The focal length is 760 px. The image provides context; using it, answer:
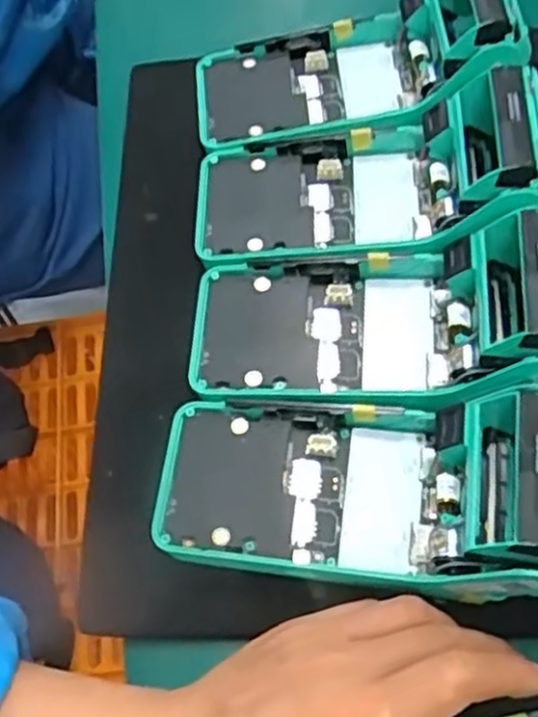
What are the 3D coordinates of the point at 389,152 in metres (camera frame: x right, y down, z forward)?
(0.065, -0.111, 0.429)

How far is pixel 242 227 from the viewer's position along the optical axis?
408 mm

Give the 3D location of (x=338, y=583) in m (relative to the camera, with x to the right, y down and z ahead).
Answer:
(0.029, 0.094, 0.313)

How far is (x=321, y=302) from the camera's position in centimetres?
38.7

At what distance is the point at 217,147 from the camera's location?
43.2 cm

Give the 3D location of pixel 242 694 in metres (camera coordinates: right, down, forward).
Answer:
(-0.010, 0.122, 0.267)

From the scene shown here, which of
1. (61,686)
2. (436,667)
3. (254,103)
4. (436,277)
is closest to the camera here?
(436,667)

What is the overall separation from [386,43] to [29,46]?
1.203ft

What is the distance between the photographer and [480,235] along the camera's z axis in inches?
13.86

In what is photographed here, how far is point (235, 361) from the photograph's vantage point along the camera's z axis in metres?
0.369

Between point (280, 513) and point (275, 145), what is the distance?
0.683 feet

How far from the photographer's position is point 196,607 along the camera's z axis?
32.6 centimetres

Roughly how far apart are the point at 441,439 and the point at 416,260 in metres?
0.103

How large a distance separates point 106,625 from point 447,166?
278 millimetres

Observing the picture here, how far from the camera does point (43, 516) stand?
27.76 inches

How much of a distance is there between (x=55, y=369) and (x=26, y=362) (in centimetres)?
2.9

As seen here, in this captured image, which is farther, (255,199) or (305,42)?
(305,42)

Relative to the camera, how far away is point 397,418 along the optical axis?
0.344 m

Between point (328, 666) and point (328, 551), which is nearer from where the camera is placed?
point (328, 666)

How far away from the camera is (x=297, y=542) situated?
1.064 ft

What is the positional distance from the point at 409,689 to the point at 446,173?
0.840 feet

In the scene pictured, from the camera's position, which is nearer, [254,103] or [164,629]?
[164,629]

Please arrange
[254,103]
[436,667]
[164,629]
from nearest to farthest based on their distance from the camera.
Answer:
[436,667]
[164,629]
[254,103]
